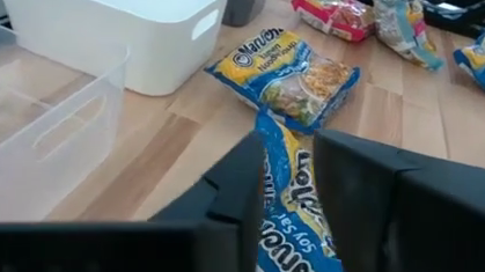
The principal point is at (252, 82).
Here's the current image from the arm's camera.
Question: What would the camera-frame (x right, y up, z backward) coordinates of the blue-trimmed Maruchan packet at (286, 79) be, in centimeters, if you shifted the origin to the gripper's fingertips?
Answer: (2.2, 2.2, -25.0)

